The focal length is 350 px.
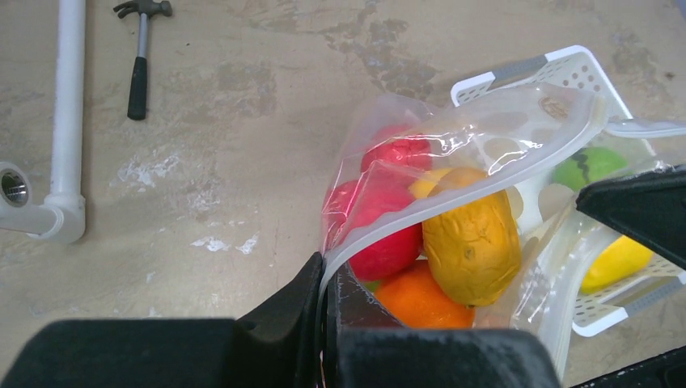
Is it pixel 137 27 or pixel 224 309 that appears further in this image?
pixel 137 27

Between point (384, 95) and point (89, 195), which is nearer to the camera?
point (89, 195)

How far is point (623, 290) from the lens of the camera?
38.7 centimetres

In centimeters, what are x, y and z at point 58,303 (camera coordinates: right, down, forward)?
(-29.7, 10.9, 35.2)

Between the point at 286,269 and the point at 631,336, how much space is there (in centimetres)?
43.7

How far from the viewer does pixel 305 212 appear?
413 mm

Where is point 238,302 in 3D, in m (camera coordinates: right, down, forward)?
(-0.120, 0.115, 0.377)

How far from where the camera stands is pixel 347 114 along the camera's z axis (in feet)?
1.490

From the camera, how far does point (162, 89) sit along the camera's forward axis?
42.7 cm

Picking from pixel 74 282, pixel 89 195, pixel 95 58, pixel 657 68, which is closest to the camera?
pixel 74 282

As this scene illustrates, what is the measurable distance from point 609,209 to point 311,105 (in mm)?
359

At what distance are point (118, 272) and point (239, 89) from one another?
0.254 metres

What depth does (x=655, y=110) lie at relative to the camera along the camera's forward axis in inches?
20.92

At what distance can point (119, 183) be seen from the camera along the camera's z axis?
0.391 metres

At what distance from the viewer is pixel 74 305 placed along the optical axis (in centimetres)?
35.4

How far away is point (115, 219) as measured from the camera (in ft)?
1.249

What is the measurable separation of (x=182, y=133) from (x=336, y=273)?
0.375 meters

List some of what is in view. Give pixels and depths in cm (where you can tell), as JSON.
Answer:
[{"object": "white pipe", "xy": [65, 121], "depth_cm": 37.4}, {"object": "green fruit", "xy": [594, 166]}, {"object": "red fruit", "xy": [377, 211]}, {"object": "zipper", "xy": [477, 190]}, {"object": "small hammer", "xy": [139, 56], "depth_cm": 41.9}]
